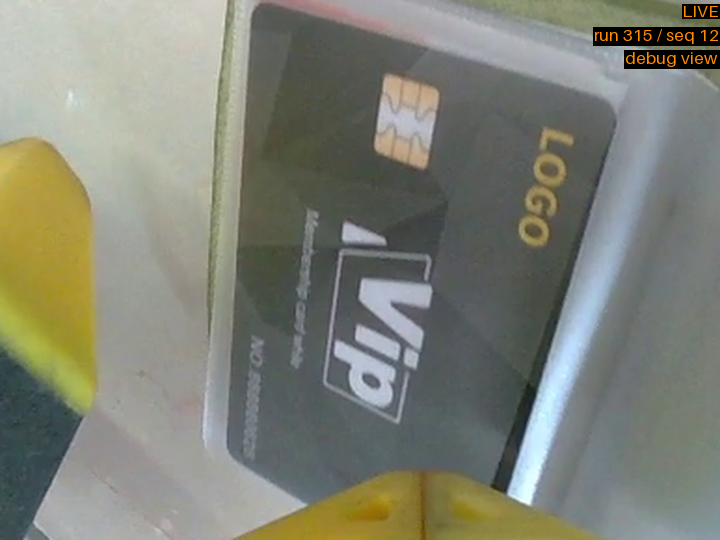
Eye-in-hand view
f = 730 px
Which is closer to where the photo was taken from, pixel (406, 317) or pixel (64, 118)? pixel (406, 317)
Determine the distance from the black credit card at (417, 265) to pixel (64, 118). approx. 106 mm
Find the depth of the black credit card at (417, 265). approx. 105 mm
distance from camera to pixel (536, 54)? approx. 84 mm
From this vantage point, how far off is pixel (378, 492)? approx. 85 mm
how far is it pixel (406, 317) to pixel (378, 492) approx. 31 mm
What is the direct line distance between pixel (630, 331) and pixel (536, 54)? approx. 38 mm
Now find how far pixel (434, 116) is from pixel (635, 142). approx. 27 mm
